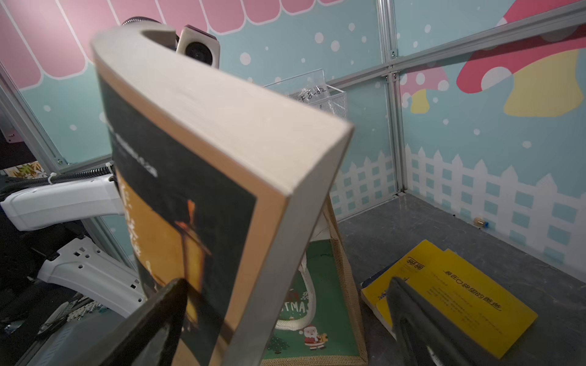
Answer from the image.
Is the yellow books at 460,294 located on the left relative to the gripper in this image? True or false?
False

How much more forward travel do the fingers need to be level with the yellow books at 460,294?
182 millimeters

